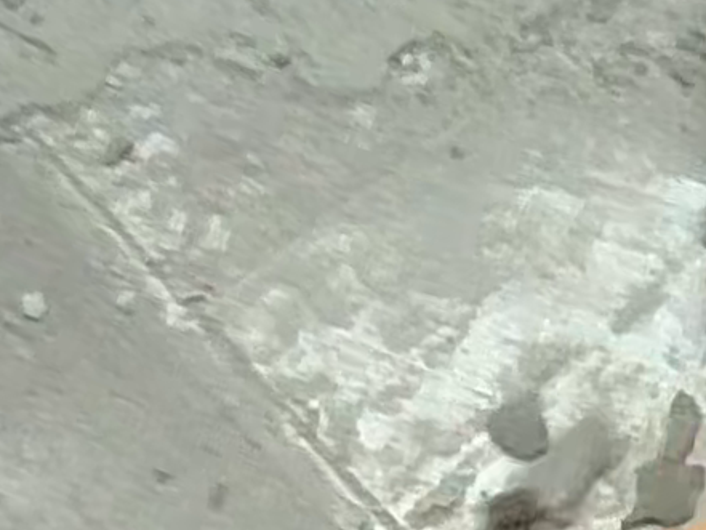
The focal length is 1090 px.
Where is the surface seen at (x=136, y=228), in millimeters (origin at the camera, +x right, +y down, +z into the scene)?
(-129, -23, 665)

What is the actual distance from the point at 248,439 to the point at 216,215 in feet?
0.480

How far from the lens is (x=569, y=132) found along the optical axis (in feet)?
2.296

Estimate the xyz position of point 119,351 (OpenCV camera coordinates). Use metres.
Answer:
(-0.128, 0.047, 0.618)

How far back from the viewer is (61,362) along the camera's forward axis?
2.012ft

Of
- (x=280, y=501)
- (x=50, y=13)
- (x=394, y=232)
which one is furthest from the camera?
(x=50, y=13)

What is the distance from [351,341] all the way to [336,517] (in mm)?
101

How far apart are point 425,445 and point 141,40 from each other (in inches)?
13.20

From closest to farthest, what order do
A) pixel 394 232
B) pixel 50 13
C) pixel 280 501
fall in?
pixel 280 501 → pixel 394 232 → pixel 50 13

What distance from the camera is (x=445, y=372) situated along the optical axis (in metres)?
0.615

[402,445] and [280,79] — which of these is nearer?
[402,445]

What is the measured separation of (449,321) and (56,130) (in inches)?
10.97

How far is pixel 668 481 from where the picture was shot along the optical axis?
58.1cm

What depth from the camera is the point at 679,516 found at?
1.873 ft

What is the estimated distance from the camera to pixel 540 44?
0.737 meters

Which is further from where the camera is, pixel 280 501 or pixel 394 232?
pixel 394 232

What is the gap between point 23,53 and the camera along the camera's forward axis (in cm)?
72.9

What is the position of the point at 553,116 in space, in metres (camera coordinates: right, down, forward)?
(0.131, -0.098, 0.705)

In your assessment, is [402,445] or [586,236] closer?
[402,445]

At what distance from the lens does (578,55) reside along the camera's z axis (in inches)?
28.86

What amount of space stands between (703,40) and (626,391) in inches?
10.77

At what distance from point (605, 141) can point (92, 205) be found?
32.5cm

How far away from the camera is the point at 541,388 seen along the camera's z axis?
609 millimetres
